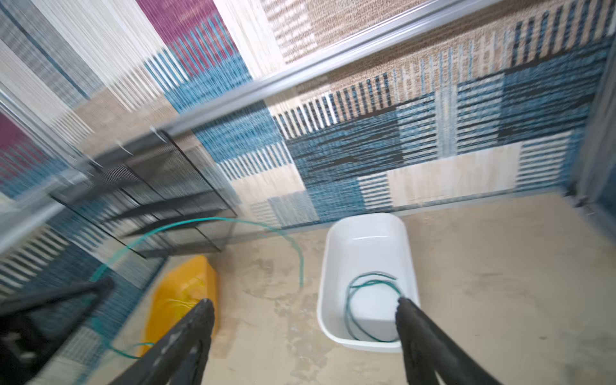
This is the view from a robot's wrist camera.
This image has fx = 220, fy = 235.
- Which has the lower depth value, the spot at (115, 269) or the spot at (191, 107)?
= spot at (191, 107)
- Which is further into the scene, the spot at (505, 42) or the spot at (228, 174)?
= spot at (228, 174)
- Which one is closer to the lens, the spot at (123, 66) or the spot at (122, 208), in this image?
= spot at (123, 66)
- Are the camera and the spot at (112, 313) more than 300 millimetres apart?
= yes
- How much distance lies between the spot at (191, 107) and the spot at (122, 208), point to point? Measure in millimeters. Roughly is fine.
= 490
